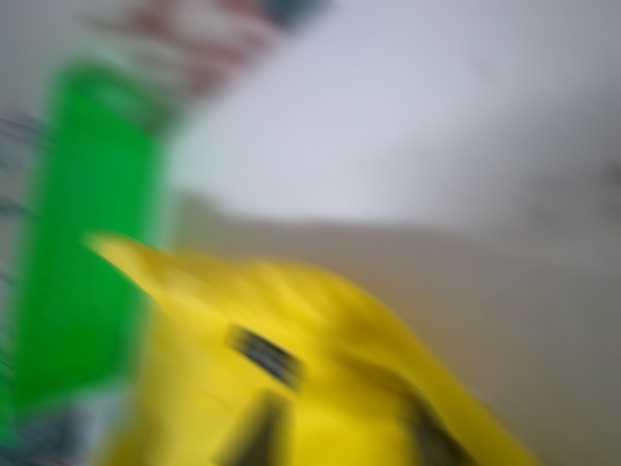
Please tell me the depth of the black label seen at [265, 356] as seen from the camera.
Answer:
15.1cm
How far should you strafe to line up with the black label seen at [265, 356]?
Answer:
left by 4.3cm
